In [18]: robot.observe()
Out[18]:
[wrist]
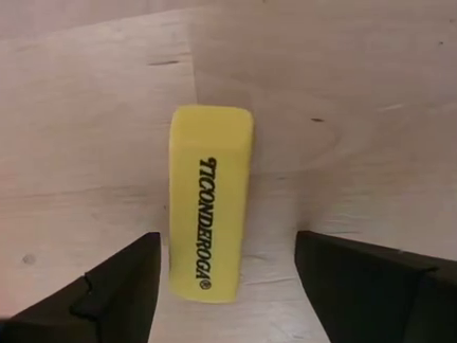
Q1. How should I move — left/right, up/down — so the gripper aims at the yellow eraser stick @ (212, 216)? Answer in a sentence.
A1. You point straight at the yellow eraser stick @ (212, 216) after moving 0.007 m to the left and 0.016 m up.

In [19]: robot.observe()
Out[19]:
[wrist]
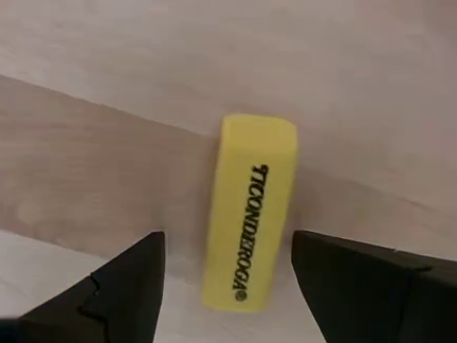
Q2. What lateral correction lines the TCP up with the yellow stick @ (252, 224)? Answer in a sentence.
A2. The off-center distance of the yellow stick @ (252, 224) from the gripper centerline is 0.004 m to the right.

